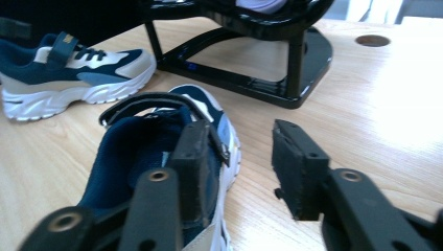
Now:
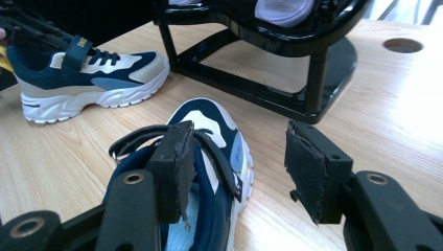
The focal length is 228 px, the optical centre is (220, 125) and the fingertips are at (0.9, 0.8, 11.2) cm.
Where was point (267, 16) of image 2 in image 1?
[248, 4]
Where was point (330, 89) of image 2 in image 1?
[309, 77]
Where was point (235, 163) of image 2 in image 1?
[222, 136]
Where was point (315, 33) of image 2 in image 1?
[291, 18]
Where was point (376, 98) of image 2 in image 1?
[351, 84]
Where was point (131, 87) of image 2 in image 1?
[118, 82]
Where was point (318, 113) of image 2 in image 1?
[299, 97]
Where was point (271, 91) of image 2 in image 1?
[254, 81]
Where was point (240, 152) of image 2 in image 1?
[227, 129]
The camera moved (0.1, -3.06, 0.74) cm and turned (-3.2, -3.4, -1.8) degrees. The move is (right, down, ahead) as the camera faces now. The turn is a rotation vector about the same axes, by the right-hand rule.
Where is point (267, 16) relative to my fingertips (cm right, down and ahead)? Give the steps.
In image 1: (248, 4)
Lens distortion: small
Corrected for the turn = (248, 4) rotated by (3.2, 3.4, 1.8) degrees = (267, -13)
Shift in y = -13 − 16 = -29 px
Pixels from centre = -13 − 125 = -138 px
Depth = (focal length × move down − pixels from centre × move ahead) / shift = (228 × (-3.06) − (-138) × 0.74) / (-29) = (-697.68 − (-102.12)) / (-29) = -595.56 / (-29) = 20.5 cm
Right of the camera ≈ 4.3 cm
Down from the camera ≈ -10.0 cm
From the fingertips = (right, down, depth) − fingertips = (4.3, -10.0, 20.5) − (0.9, 0.8, 11.2) = (3.4, -10.8, 9.3) cm
Between the fingers? no
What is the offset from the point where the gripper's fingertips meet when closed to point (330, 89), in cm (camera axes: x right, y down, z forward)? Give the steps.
In image 1: (309, 77)
Lens distortion: small
Corrected for the turn = (309, 77) rotated by (3.2, 3.4, 1.8) degrees = (328, 65)
Shift in y = 65 − 89 = -24 px
Pixels from centre = 65 − 125 = -60 px
Depth = (focal length × move down − pixels from centre × move ahead) / shift = (228 × (-3.06) − (-60) × 0.74) / (-24) = (-697.68 − (-44.4)) / (-24) = -653.28 / (-24) = 27.2 cm
Right of the camera ≈ 13.3 cm
Down from the camera ≈ -4.4 cm
From the fingertips = (right, down, depth) − fingertips = (13.3, -4.4, 27.2) − (0.9, 0.8, 11.2) = (12.4, -5.2, 16.0) cm
Between the fingers? no
